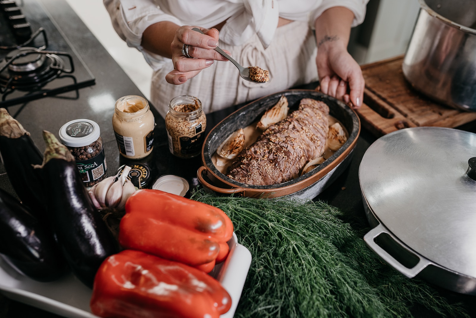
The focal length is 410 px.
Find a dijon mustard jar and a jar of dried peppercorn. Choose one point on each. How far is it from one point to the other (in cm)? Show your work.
Dijon mustard jar: at (134, 127), depth ≈ 70.8 cm
Jar of dried peppercorn: at (85, 149), depth ≈ 64.3 cm
Difference across the image ≈ 7.2 cm
Depth difference = 70.8 - 64.3 = 6.5 cm
Straight-line distance = sqrt(difference across the image^2 + depth difference^2) = sqrt(7.2^2 + 6.5^2) = 9.7 cm
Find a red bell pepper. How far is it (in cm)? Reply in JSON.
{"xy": [175, 229], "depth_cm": 48.6}
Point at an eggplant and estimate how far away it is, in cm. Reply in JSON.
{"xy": [75, 213], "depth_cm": 46.9}
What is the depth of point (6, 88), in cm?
92.5
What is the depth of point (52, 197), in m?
0.465
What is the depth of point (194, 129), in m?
0.738
